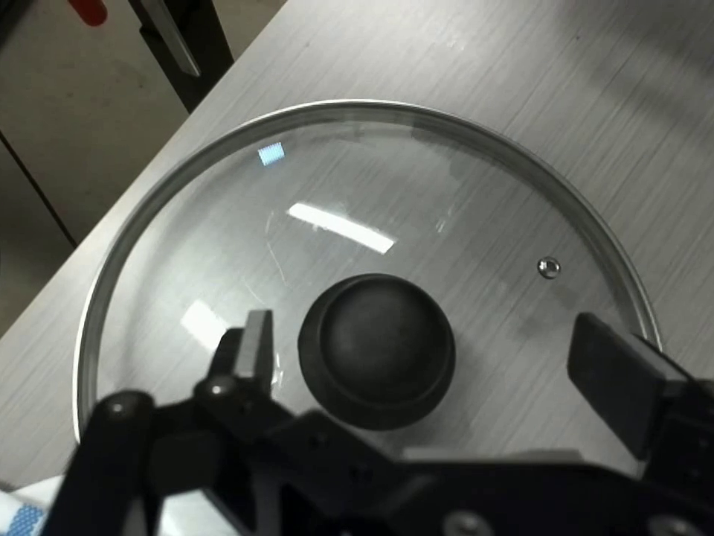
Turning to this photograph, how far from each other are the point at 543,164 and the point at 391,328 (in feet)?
0.463

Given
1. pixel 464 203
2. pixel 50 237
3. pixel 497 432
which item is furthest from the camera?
pixel 50 237

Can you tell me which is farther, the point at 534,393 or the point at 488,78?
the point at 488,78

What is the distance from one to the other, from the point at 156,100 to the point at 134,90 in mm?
51

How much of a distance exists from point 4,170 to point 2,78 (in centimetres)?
20.6

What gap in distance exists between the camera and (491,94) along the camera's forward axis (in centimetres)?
27.8

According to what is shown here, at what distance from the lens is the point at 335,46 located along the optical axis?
11.13 inches

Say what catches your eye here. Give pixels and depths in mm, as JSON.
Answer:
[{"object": "black knob", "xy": [377, 349], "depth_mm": 163}, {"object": "table", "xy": [697, 245], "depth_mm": 263}, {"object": "lid", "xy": [451, 216], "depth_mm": 265}]

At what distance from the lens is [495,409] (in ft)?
0.811

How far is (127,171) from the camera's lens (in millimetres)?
1080

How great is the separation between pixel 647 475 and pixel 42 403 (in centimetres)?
25.0

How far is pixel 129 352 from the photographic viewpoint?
0.819ft

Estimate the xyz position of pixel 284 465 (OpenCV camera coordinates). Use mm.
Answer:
(-12, 32, 88)

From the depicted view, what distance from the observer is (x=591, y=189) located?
268mm

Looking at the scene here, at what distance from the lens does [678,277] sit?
0.852ft

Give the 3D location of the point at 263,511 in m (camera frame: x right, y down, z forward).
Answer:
(-0.017, 0.044, 0.098)

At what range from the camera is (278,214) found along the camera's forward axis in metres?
0.264

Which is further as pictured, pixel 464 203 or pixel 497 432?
pixel 464 203
